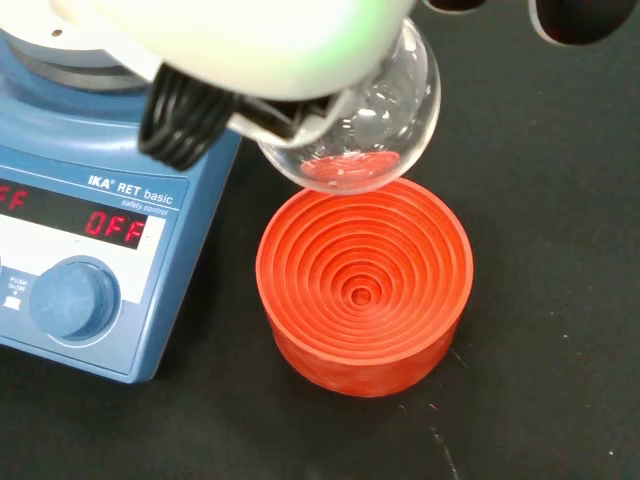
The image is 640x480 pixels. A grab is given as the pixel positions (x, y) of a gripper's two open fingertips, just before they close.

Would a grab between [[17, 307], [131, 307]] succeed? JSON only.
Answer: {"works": true}

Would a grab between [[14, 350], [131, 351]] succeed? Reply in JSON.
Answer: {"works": false, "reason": "slips"}

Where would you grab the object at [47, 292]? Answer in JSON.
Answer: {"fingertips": [[26, 301], [123, 299]]}

